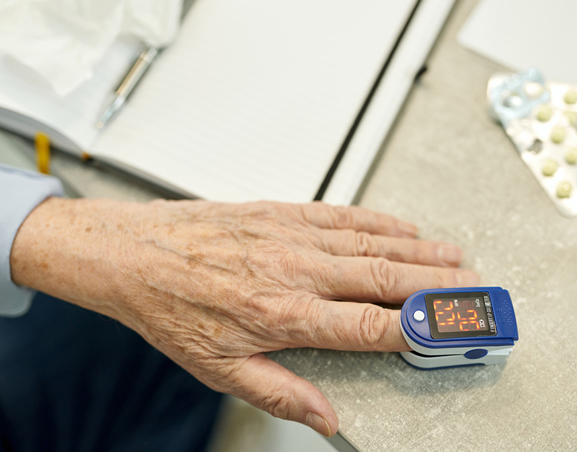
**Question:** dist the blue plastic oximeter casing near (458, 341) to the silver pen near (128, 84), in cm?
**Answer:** 25.4 cm.

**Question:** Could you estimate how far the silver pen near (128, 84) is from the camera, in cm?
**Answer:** 38.7 cm.

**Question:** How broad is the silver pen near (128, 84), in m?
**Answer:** 0.009 m.

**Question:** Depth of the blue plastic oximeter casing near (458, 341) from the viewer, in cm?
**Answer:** 28.8 cm.

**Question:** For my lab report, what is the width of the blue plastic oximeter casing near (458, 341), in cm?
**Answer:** 3.7 cm.

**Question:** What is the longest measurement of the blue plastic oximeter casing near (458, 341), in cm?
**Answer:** 5.6 cm.

